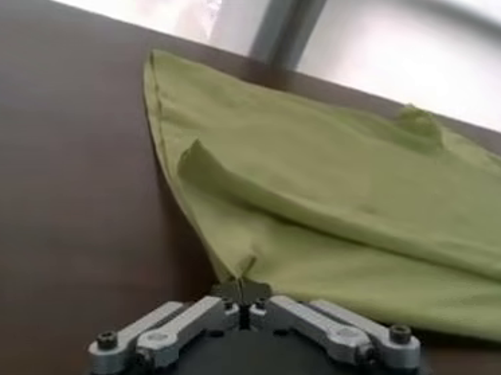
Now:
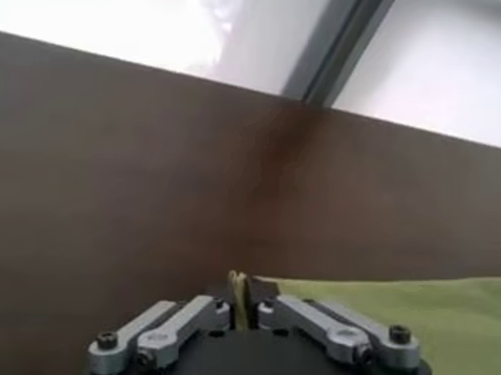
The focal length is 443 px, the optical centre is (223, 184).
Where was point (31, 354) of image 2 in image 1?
[6, 105]
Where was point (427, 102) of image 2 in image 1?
[374, 85]
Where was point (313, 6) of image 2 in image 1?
out of view
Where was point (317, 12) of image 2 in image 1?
out of view
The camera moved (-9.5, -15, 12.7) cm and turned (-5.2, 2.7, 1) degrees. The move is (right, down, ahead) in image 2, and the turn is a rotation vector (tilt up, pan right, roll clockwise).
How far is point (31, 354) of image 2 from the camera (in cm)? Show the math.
In image 1: (6, 105)
Lens distortion: small
Without the rotation = (6, 105) rotated by (5.2, -2.7, -1) degrees = (-27, 64)
Shift in y = 64 - 354 = -290 px
Pixels from centre = 64 - 184 = -120 px
Depth = (focal length * move down - pixels from centre * move ahead) / shift = (443 * (-15) - (-120) * 12.7) / (-290) = (-6645 - (-1524)) / (-290) = -5121 / (-290) = 17.7 cm
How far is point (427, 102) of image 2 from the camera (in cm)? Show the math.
In image 1: (374, 85)
Lens distortion: small
Without the rotation = (374, 85) rotated by (5.2, -2.7, -1) degrees = (352, 41)
Shift in x = 352 - 427 = -75 px
Pixels from centre = 352 - 223 = 129 px
Depth = (focal length * move right - pixels from centre * move ahead) / shift = (443 * (-9.5) - 129 * 12.7) / (-75) = (-4208.5 - 1638.3) / (-75) = -5846.8 / (-75) = 78.0 cm
